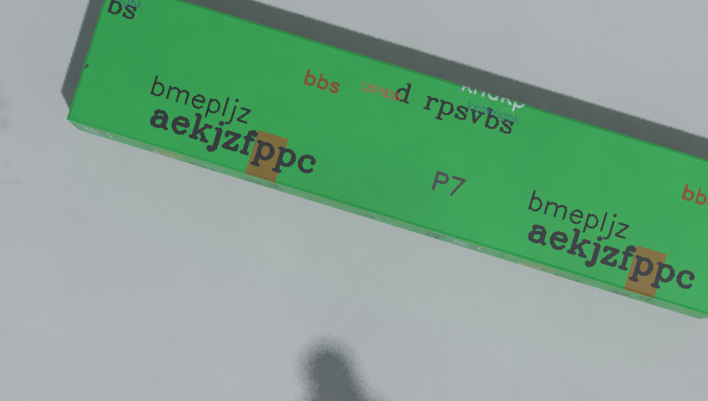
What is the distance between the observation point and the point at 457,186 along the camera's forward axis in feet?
2.832

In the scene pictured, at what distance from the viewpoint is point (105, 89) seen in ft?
2.838

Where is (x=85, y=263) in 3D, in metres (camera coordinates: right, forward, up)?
(-0.086, 0.901, -0.020)

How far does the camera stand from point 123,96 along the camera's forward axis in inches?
34.05

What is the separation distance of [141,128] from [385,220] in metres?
0.083

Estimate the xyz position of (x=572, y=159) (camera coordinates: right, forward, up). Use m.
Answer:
(0.067, 0.864, 0.013)

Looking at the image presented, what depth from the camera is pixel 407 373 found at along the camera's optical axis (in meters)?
0.899

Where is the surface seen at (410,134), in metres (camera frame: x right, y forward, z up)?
(0.017, 0.864, 0.020)

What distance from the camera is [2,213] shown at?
90.2 centimetres

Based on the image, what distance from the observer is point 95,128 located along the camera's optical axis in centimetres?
86.6

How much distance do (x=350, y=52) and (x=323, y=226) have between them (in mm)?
66

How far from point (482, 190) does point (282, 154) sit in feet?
0.206

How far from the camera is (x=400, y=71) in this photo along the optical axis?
34.07 inches

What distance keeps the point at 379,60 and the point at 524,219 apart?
0.067 m

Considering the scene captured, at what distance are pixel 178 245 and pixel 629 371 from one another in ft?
0.494

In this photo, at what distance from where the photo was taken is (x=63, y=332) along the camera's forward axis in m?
0.900

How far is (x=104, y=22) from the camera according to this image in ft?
2.843

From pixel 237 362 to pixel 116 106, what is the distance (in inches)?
3.75
